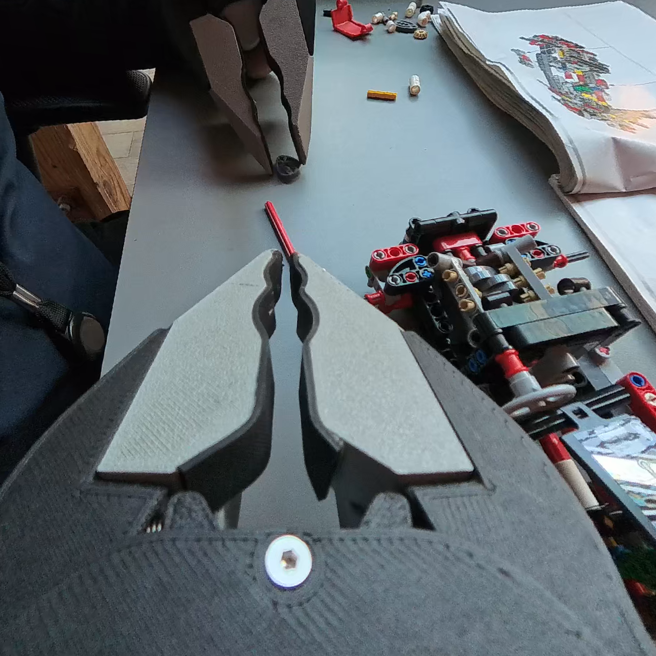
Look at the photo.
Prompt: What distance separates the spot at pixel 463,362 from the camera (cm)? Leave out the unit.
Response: 17.9

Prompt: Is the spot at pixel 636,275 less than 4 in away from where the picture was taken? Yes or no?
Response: no

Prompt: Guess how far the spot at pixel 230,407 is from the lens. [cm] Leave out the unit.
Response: 7.5

